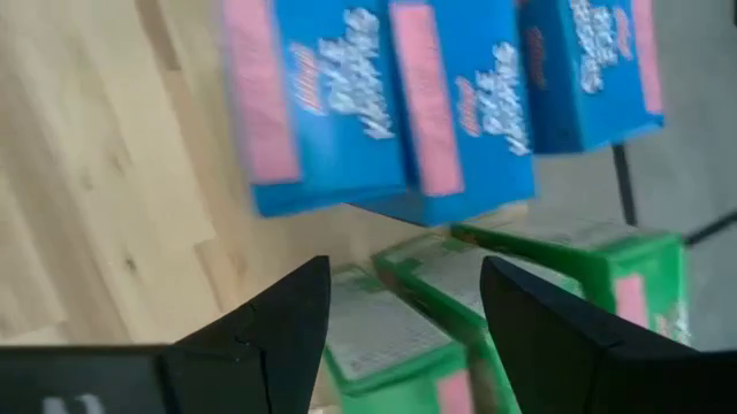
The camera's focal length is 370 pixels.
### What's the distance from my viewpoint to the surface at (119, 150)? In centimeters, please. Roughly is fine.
31 cm

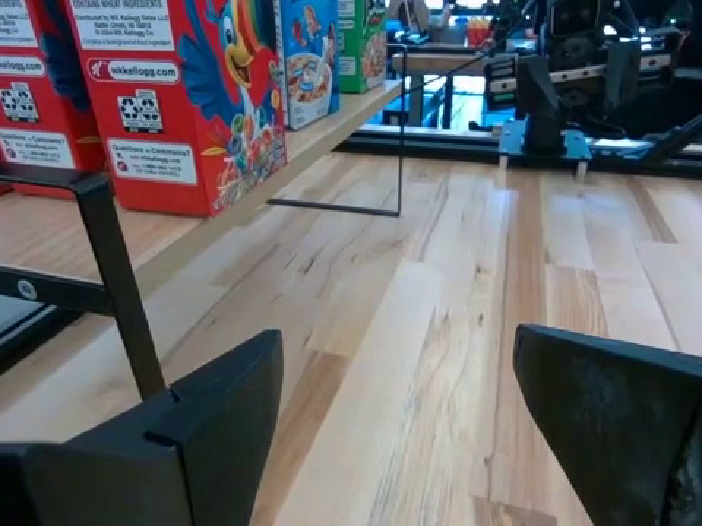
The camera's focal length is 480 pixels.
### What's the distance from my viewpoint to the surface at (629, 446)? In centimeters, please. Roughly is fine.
7 cm

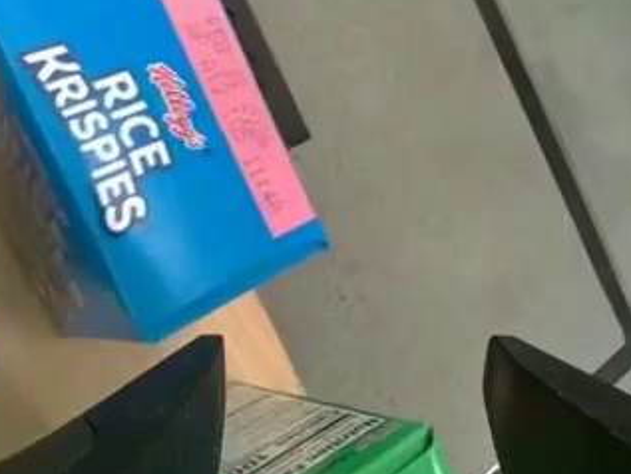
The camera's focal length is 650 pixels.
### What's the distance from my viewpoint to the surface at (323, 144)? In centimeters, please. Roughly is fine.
143 cm

